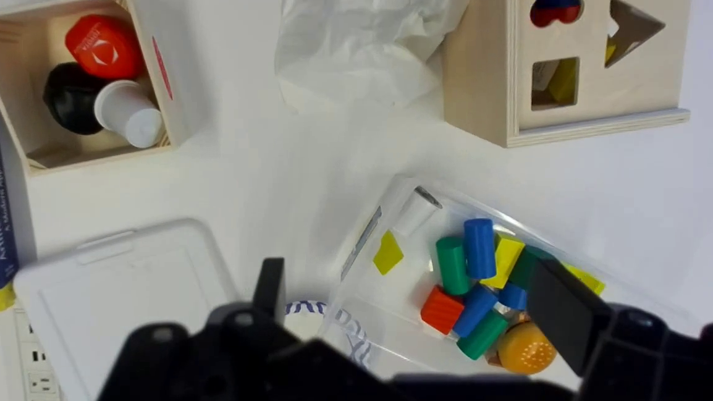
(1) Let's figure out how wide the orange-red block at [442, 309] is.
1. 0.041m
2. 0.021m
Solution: 1. 0.041m
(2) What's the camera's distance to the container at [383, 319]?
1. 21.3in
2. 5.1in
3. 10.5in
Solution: 1. 21.3in
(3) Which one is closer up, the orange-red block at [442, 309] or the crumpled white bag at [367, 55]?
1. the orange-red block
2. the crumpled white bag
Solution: 2. the crumpled white bag
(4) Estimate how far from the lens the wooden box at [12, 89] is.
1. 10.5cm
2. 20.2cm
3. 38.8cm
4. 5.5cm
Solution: 3. 38.8cm
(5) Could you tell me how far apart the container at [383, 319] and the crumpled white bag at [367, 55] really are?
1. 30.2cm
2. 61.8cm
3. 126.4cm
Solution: 1. 30.2cm
